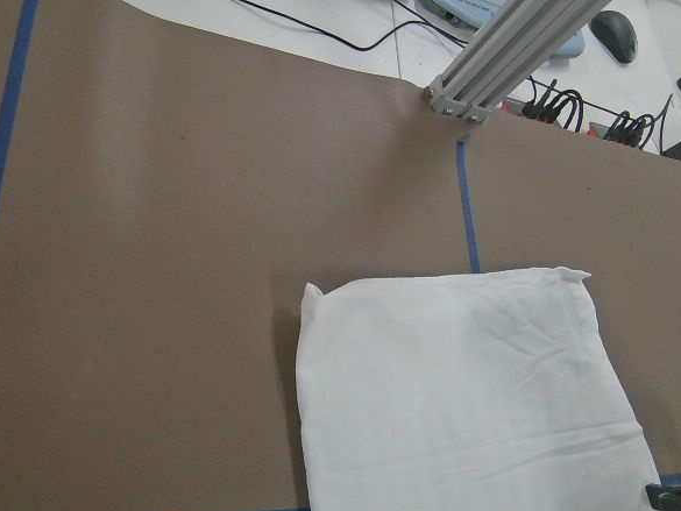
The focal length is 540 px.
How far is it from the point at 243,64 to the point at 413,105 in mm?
178

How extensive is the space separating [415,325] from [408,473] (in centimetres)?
11.8

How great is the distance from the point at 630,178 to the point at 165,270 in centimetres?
57.6

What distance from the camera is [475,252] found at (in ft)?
1.72

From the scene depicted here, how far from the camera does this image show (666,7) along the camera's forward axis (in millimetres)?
1145

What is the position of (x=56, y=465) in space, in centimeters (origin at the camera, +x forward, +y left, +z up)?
(32.2, 16.9, -12.5)

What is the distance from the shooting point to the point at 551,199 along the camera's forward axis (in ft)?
1.96

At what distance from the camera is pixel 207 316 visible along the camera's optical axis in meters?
0.39

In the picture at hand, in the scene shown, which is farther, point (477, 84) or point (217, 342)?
point (477, 84)

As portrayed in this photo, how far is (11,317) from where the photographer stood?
0.34 meters

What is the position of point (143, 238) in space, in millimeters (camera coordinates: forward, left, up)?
(395, 142, 13)

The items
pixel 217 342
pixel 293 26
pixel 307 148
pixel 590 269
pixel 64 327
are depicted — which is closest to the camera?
pixel 64 327

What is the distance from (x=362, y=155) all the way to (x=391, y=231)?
0.256 feet

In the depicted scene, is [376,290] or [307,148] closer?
[376,290]

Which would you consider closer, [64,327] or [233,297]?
[64,327]

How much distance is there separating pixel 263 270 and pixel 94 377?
0.461 ft

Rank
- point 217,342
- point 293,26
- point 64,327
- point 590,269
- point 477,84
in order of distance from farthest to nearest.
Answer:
point 293,26 → point 590,269 → point 477,84 → point 217,342 → point 64,327

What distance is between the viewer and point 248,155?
0.46 m

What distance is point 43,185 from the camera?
379 millimetres

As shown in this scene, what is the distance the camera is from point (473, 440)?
44.1 centimetres

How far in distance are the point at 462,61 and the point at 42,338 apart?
0.43m

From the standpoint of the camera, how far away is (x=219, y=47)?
1.594 ft

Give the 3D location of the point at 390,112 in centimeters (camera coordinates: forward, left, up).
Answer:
(54.4, -5.0, 14.3)
